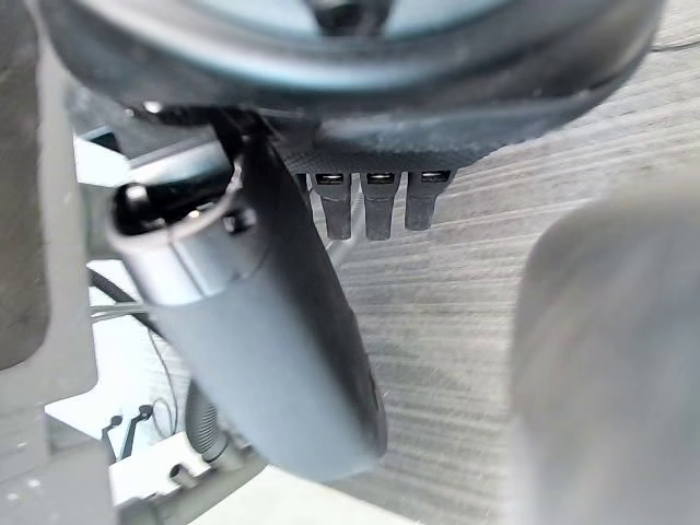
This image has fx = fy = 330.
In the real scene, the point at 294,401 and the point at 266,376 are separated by 9 mm, point to point.
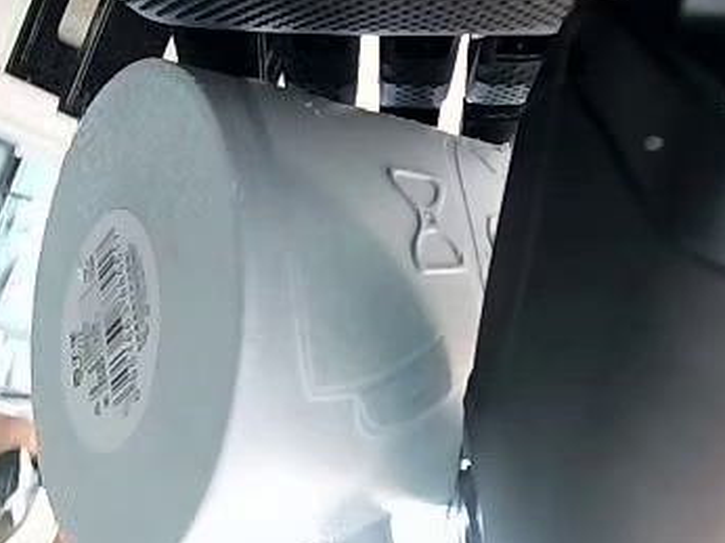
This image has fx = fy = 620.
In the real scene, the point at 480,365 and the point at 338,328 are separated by 19 mm, point to point.
